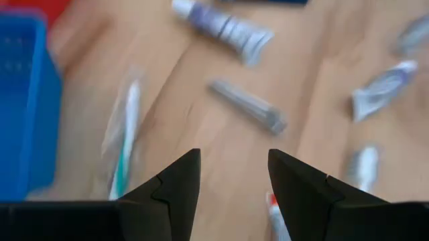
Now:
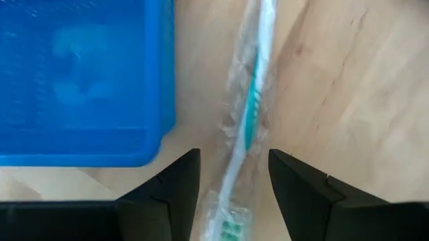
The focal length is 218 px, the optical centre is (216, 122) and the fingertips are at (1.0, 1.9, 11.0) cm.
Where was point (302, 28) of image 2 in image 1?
[155, 111]
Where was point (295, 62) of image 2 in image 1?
[151, 132]
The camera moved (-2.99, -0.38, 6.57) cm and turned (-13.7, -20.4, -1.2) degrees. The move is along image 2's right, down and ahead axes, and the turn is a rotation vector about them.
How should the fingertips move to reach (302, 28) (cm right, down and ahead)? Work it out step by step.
Same point in image 1: (155, 111)
Lens distortion: small
Without the rotation = (155, 111) rotated by (13.7, 20.4, 1.2) degrees = (234, 57)
Parallax in x = 234 - 302 = -68 px
Pixels from centre = 234 - 216 = 18 px
Depth = (focal length * move right - pixels from centre * move ahead) / parallax = (218 * (-2.99) - 18 * 6.57) / (-68) = (-651.82 - 118.26) / (-68) = -770.08 / (-68) = 11.3 cm
Right of the camera = (x - centre x) * depth / focal length = (302 - 216) * 11.3 / 218 = 4.5 cm
Down from the camera = (y - centre y) * depth / focal length = (28 - 122) * 11.3 / 218 = -4.9 cm
Offset = (right, down, depth) - fingertips = (4.5, -4.9, 11.3) - (1.0, 1.9, 11.0) = (3.5, -6.8, 0.3) cm
Would closing now pinch that exact spot? no
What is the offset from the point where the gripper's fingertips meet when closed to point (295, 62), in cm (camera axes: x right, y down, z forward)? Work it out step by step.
Same point in image 1: (151, 132)
Lens distortion: small
Without the rotation = (151, 132) rotated by (13.7, 20.4, 1.2) degrees = (231, 79)
Parallax in x = 231 - 295 = -64 px
Pixels from centre = 231 - 216 = 15 px
Depth = (focal length * move right - pixels from centre * move ahead) / parallax = (218 * (-2.99) - 15 * 6.57) / (-64) = (-651.82 - 98.55) / (-64) = -750.37 / (-64) = 11.7 cm
Right of the camera = (x - centre x) * depth / focal length = (295 - 216) * 11.7 / 218 = 4.2 cm
Down from the camera = (y - centre y) * depth / focal length = (62 - 122) * 11.7 / 218 = -3.2 cm
Offset = (right, down, depth) - fingertips = (4.2, -3.2, 11.7) - (1.0, 1.9, 11.0) = (3.2, -5.1, 0.7) cm
Would closing now pinch that exact spot? no
